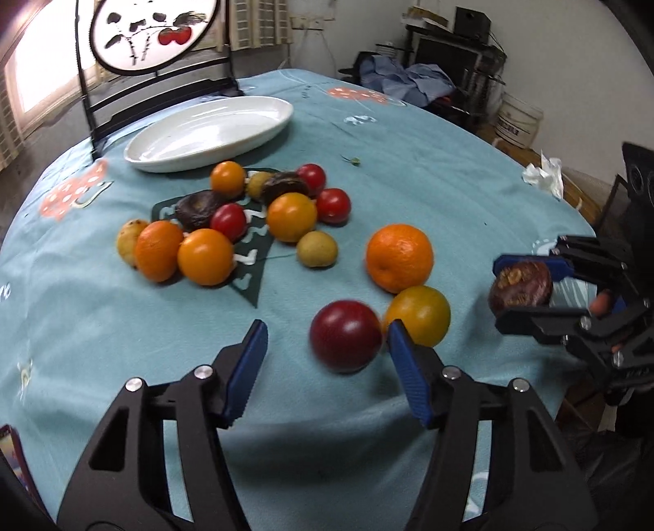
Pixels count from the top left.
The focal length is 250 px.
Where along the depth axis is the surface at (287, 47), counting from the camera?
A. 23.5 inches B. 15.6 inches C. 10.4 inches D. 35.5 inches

D.

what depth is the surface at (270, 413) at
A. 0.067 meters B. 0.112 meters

B.

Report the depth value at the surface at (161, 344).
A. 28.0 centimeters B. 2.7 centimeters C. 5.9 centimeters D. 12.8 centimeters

D.

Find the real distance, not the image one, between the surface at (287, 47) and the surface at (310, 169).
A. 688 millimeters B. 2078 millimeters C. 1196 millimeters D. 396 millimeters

C.

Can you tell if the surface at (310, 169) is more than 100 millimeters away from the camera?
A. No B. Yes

B.

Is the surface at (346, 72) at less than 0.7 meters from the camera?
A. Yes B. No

B.

